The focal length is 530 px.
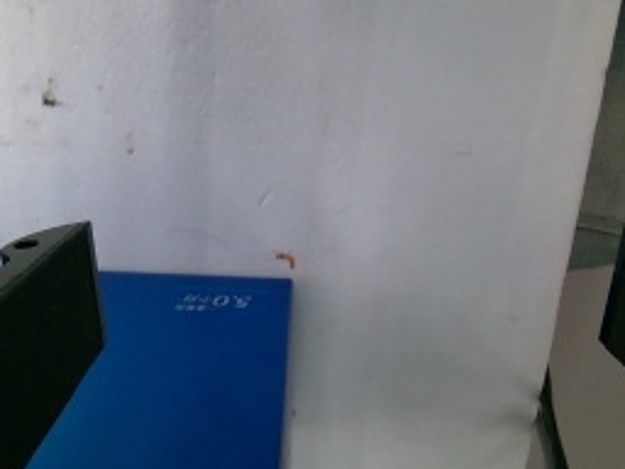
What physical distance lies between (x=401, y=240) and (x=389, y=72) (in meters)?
0.08

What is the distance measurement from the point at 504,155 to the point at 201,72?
0.15 m

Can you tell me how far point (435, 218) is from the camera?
10.42 inches

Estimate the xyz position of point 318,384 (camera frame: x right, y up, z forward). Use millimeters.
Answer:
(3, -84, 297)

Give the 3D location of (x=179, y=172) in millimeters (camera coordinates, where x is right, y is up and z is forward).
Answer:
(-64, 30, 255)

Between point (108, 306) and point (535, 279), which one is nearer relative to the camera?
point (108, 306)

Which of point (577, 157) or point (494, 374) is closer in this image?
point (577, 157)

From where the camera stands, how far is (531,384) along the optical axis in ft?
0.98

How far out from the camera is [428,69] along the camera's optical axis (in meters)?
0.24

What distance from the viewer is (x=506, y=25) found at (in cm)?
23.4

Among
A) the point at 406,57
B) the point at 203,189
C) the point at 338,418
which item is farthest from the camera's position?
the point at 338,418

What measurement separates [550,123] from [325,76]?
10.8 centimetres

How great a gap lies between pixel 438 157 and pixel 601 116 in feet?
0.49

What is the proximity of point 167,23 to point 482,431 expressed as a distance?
274 mm

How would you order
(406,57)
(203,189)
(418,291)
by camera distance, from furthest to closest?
(418,291) → (203,189) → (406,57)

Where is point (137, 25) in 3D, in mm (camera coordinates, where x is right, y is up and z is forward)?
(-77, 93, 232)

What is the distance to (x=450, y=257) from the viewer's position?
0.27 metres

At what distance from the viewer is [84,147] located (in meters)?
0.25

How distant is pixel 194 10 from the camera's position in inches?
9.07

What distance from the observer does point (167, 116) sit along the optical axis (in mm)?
246

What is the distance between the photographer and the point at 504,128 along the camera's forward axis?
250 mm

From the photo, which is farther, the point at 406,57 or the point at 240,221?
the point at 240,221

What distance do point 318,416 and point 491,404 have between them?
9.9 centimetres
